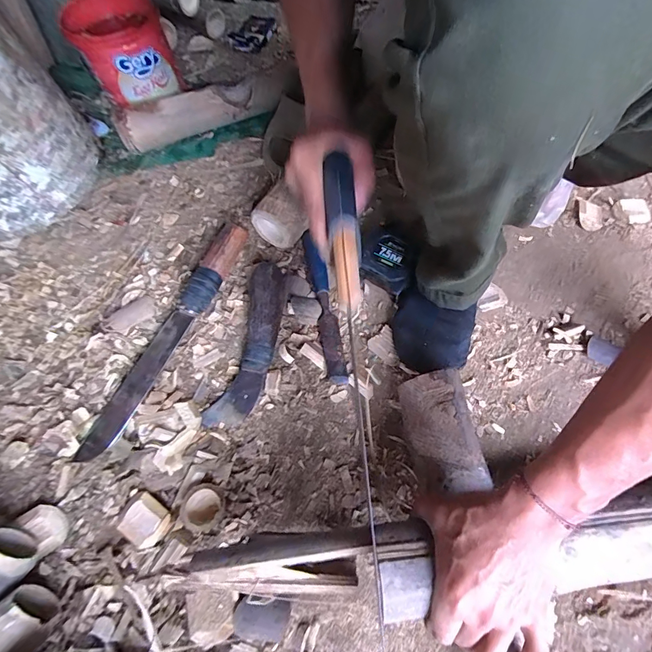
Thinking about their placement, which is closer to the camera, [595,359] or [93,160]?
[595,359]

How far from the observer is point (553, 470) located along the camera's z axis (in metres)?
0.245

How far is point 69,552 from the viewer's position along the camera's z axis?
1.438 feet

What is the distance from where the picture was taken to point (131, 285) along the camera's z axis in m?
0.592

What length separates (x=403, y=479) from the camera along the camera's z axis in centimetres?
42.3

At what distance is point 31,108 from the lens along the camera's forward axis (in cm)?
56.6

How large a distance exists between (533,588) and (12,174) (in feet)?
2.454

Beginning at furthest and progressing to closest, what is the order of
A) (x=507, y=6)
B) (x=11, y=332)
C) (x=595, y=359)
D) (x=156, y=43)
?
(x=156, y=43), (x=11, y=332), (x=595, y=359), (x=507, y=6)

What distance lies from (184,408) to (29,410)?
0.195m

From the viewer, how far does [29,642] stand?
0.377 metres

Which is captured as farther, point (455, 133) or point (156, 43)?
point (156, 43)

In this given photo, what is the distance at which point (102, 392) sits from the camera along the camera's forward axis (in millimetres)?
523

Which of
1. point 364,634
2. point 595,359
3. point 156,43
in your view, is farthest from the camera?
point 156,43

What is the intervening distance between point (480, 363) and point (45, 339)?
0.574 m

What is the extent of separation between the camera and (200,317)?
21.39 inches

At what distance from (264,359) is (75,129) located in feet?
1.527

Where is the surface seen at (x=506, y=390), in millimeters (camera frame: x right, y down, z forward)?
(220, 79, 452)

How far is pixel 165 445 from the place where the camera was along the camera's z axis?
47.0 cm

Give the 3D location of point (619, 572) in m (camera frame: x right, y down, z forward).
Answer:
(0.241, 0.202, 0.293)

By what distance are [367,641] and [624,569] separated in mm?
239

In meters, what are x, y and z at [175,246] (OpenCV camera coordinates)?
(-0.222, -0.119, 0.621)

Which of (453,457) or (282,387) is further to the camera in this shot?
(282,387)

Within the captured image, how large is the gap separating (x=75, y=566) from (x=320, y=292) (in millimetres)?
397
